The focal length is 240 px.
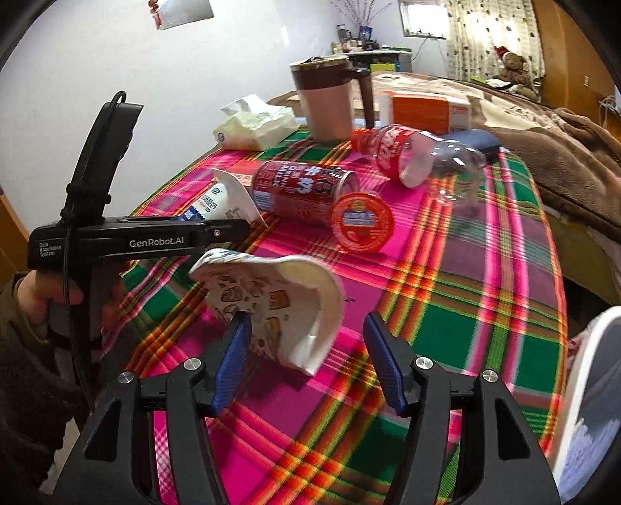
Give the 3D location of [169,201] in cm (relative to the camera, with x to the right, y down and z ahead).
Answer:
(-20.8, -8.7, 31.8)

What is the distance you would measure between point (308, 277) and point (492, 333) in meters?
0.119

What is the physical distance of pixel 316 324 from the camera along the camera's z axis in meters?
0.114

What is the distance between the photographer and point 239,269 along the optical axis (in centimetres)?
12.1

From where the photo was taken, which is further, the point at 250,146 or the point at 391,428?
the point at 250,146

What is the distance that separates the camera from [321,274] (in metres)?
0.111

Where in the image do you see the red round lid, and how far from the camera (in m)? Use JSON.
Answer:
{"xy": [363, 223], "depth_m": 0.162}

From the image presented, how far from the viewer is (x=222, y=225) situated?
0.538 ft

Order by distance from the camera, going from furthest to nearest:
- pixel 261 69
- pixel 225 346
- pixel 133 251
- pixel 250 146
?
pixel 261 69, pixel 250 146, pixel 133 251, pixel 225 346

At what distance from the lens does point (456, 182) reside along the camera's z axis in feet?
0.551

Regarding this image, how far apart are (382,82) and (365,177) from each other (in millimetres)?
1158

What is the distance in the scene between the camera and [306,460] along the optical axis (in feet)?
0.291

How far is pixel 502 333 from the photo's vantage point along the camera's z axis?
105mm

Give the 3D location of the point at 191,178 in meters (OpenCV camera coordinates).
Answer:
(-0.191, -0.135, 0.358)

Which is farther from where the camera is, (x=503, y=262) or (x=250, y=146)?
(x=250, y=146)

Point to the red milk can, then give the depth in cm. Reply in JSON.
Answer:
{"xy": [307, 190], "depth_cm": 17.3}

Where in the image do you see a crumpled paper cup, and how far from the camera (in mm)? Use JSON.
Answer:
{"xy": [280, 307], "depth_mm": 122}

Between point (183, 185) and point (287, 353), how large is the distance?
0.342 meters

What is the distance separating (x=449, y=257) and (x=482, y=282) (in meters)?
0.032

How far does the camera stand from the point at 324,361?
126mm
